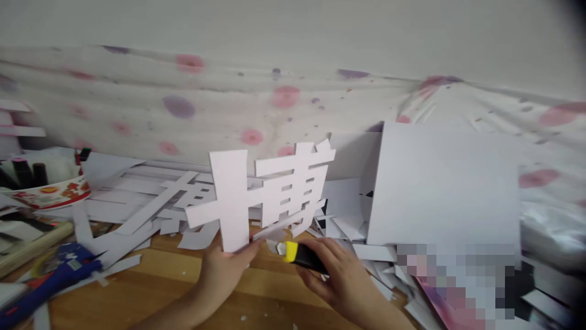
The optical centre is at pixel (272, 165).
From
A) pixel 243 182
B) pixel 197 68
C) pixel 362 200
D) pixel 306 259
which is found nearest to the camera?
pixel 243 182

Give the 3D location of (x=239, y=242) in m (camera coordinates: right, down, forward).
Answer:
(-0.049, 0.152, 0.215)

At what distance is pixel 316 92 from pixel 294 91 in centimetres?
5.8

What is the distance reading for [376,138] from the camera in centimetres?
43.7

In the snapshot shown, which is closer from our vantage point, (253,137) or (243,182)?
(243,182)

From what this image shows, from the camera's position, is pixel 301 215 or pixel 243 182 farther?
pixel 301 215

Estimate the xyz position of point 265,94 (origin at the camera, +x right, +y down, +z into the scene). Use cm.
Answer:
(-1.9, -25.6, 39.6)

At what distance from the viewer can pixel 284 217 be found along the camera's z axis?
0.271 meters

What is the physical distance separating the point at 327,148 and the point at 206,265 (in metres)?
0.307

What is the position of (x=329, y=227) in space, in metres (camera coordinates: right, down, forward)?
(0.158, 0.231, 0.403)

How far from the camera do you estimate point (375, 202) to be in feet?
1.254

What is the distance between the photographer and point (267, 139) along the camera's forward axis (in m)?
0.486

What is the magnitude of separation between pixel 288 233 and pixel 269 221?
98 mm

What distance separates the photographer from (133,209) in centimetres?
39.8

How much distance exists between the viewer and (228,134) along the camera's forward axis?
485 mm

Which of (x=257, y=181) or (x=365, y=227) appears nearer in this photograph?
(x=257, y=181)

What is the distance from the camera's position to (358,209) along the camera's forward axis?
45.5 centimetres

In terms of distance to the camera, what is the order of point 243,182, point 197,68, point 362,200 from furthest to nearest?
point 362,200 → point 197,68 → point 243,182

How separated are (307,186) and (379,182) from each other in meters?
0.242

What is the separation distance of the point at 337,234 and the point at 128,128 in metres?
0.811

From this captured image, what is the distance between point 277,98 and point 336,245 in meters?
0.449

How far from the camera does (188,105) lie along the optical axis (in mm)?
438

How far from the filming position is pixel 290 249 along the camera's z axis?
20.5 cm
